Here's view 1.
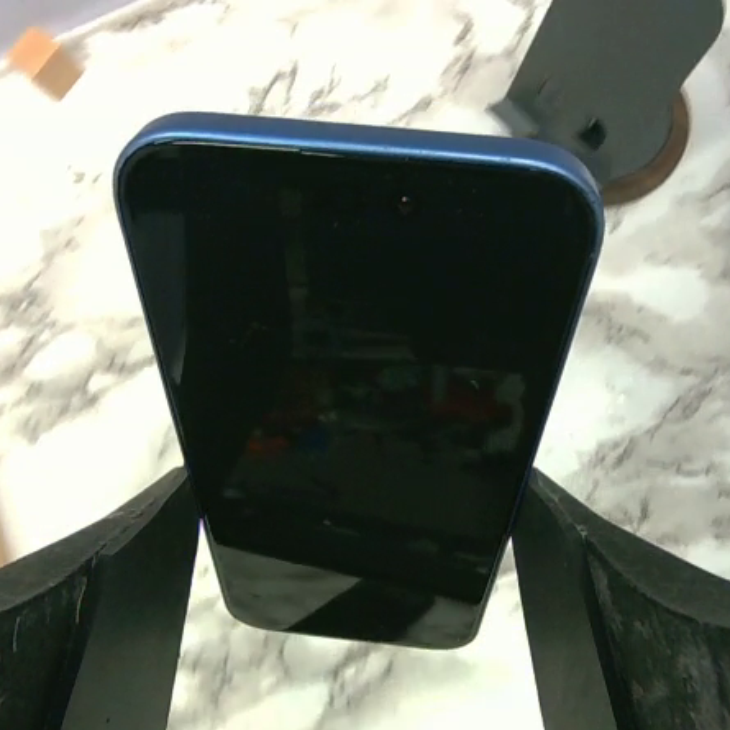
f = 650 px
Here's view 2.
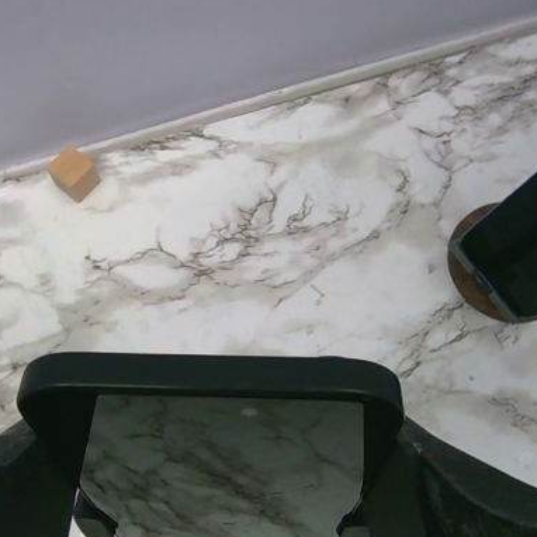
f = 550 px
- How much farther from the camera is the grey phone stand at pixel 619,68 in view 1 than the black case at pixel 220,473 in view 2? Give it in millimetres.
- 150 mm
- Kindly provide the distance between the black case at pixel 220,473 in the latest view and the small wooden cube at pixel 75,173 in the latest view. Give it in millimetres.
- 328 mm
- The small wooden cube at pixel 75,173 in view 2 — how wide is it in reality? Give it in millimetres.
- 33 mm
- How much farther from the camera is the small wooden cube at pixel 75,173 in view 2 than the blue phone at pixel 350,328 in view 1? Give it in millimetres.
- 286 mm
